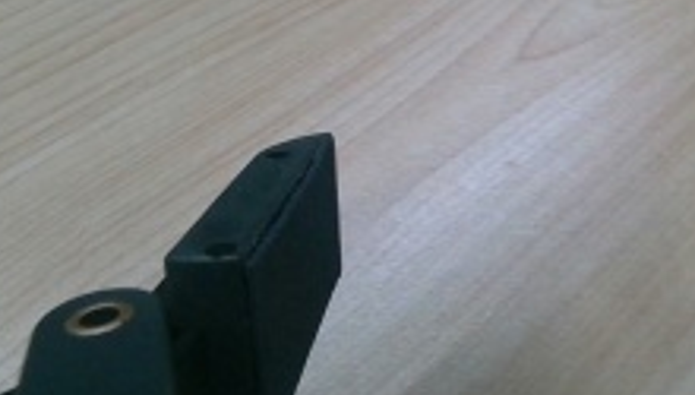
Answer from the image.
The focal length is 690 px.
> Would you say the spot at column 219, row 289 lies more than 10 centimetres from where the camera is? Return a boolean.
false
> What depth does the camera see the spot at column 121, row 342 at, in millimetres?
68 millimetres
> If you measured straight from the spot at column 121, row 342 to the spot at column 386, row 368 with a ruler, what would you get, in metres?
0.070 metres
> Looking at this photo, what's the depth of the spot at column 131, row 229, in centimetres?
15.2 centimetres
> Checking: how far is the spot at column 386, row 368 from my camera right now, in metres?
0.130 metres
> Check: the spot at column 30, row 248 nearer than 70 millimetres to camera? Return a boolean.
false
